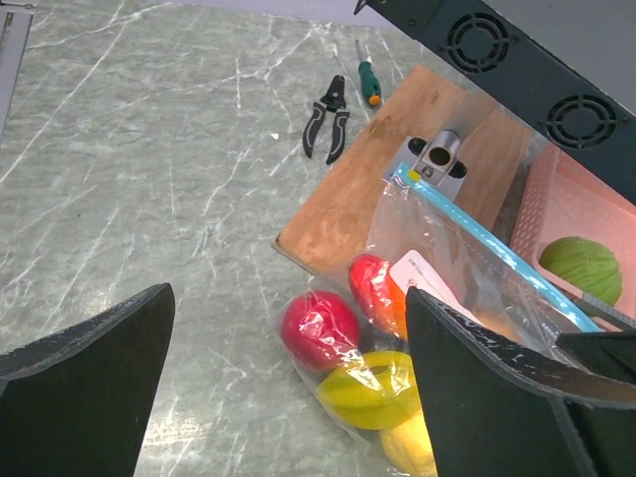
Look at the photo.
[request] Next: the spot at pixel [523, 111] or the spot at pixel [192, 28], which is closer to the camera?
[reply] the spot at pixel [523, 111]
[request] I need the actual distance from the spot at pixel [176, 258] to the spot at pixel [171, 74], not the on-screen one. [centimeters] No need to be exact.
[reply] around 29cm
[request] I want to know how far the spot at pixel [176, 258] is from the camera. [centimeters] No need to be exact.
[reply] around 47cm
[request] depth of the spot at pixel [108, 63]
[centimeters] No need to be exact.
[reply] around 59cm
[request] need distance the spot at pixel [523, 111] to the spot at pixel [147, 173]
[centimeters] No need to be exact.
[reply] around 41cm
